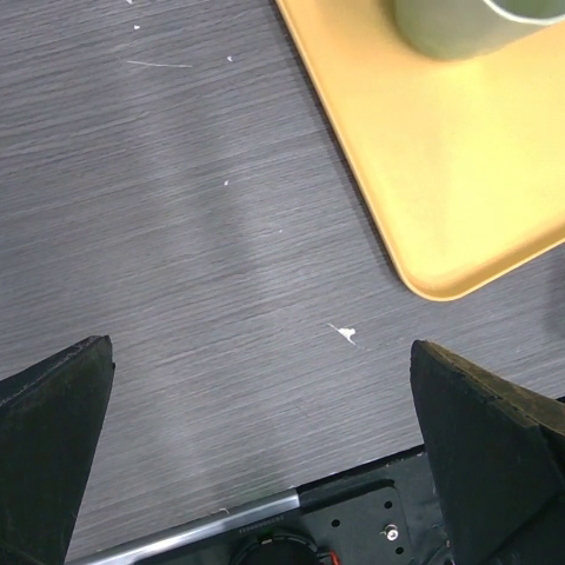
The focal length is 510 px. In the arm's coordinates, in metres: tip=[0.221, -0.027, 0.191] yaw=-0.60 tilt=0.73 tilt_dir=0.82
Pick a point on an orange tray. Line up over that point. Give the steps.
Orange tray: at (509, 144)
Where the gripper would land: (225, 272)
Offset right in the picture ≈ 0.188 m
Offset up in the picture ≈ 0.083 m
Picture right, in the arm's axes = (cos(yaw), sin(yaw)) = (cos(-0.60), sin(-0.60)) = (0.825, -0.565)
Picture up, in the arm's axes = (-sin(yaw), cos(yaw)) = (0.565, 0.825)
Move = offset right × picture right + offset up × picture up = 0.188 × (0.825, -0.565) + 0.083 × (0.565, 0.825) = (0.202, -0.038) m
Goal = tip + move = (0.221, -0.027) + (0.202, -0.038) = (0.423, -0.065) m
Distance to move = √(0.202² + (-0.038)²) = 0.206 m
Lined up before moving (within 0.02 m)? 0.206 ≥ 0.02, so no
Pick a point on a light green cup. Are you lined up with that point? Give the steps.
Light green cup: at (453, 28)
Where the gripper would land: (225, 272)
Offset right in the picture ≈ 0.120 m
Offset up in the picture ≈ 0.136 m
Picture right, in the arm's axes = (cos(yaw), sin(yaw)) = (cos(-0.60), sin(-0.60)) = (0.825, -0.565)
Picture up, in the arm's axes = (-sin(yaw), cos(yaw)) = (0.565, 0.825)
Move = offset right × picture right + offset up × picture up = 0.120 × (0.825, -0.565) + 0.136 × (0.565, 0.825) = (0.176, 0.044) m
Goal = tip + move = (0.221, -0.027) + (0.176, 0.044) = (0.397, 0.017) m
Distance to move = √(0.176² + 0.044²) = 0.181 m
Lined up (within 0.02 m)? 0.181 ≥ 0.02, so no
